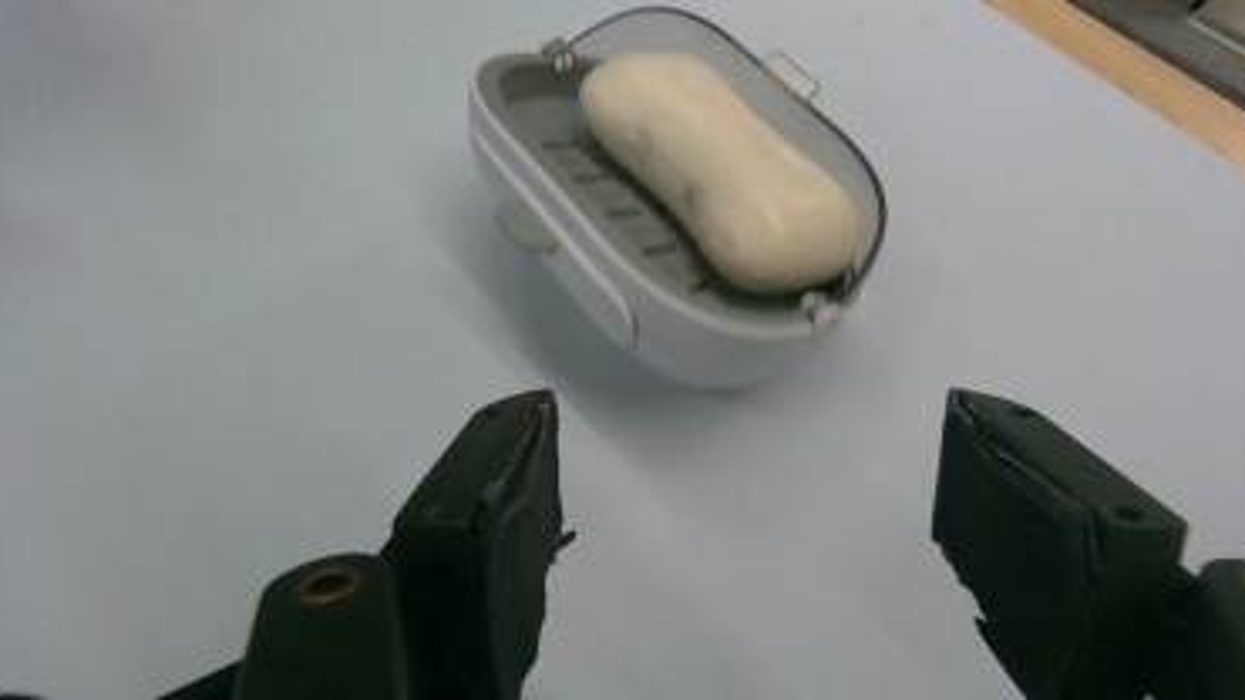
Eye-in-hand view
- width of the cream soap bar in scene: 3.6 cm
